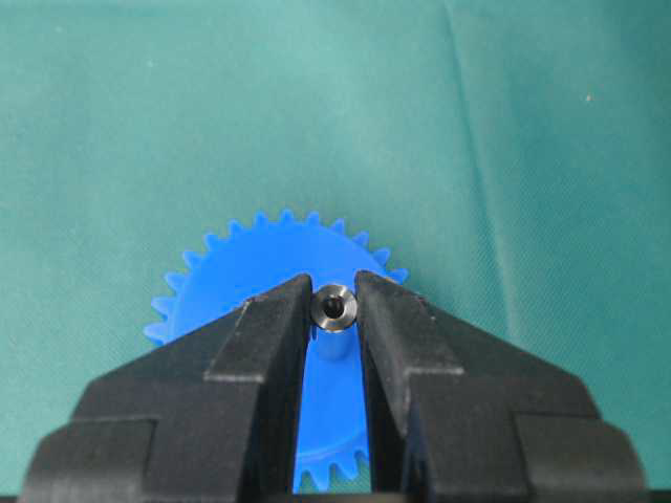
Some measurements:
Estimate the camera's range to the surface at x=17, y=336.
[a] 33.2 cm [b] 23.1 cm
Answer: [b]
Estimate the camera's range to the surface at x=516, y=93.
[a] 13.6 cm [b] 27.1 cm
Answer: [b]
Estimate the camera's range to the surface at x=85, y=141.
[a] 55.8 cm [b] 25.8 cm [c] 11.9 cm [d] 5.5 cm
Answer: [b]
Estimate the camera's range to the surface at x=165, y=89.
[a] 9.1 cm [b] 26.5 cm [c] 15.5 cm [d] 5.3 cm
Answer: [b]
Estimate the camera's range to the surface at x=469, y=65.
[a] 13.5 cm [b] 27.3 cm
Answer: [b]
